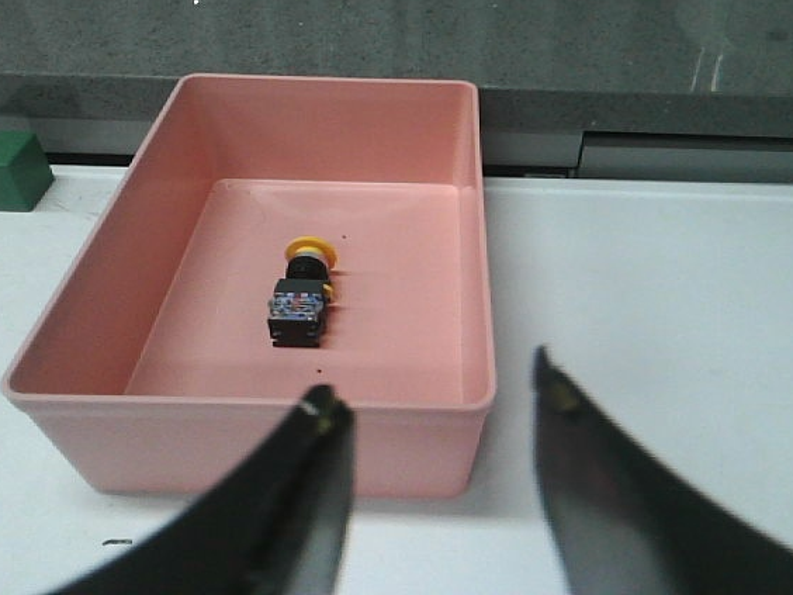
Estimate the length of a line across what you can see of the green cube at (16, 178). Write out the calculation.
True size ≈ 6.6 cm
Endpoints: (16, 131), (16, 210)
Size in pixels = 210 − 131 = 79 px
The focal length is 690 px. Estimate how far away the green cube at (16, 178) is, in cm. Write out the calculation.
Distance from the camera = focal length × true size ÷ size in pixels = 690 × 6.6 ÷ 79 = 57.6 cm
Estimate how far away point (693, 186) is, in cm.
62.9
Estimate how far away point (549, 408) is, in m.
0.10
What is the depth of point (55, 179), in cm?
62.0
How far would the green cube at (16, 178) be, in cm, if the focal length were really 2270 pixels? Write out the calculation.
Distance from the camera = focal length × true size ÷ size in pixels = 2270 × 6.6 ÷ 79 = 189.6 cm
